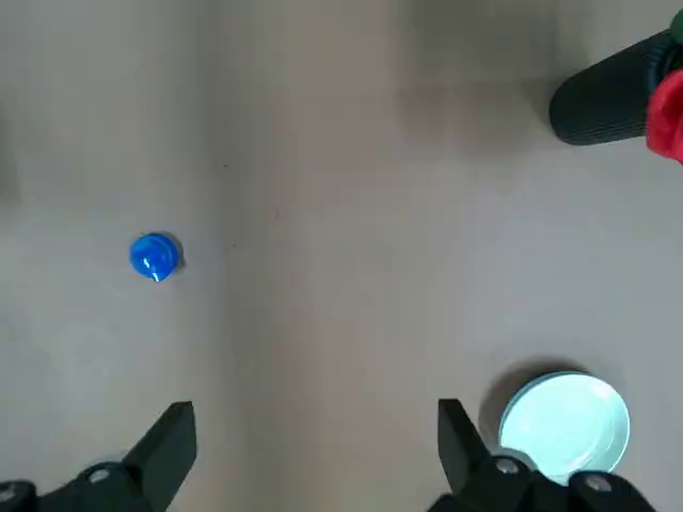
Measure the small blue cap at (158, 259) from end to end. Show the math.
Physical size ≈ 6.5 cm
Edge pixels: (137, 238), (171, 272)
Size in pixels = sqrt((171 - 137)^2 + (272 - 238)^2) = 48 px
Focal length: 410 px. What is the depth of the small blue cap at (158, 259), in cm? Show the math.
Depth = focal length * physical size / size in pixels = 410 * 6.5 / 48 = 55.5 cm
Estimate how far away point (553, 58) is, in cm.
55.4
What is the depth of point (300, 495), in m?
0.656
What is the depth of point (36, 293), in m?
0.603
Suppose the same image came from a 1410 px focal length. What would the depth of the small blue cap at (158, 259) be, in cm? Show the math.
Depth = focal length * physical size / size in pixels = 1410 * 6.5 / 48 = 190.9 cm
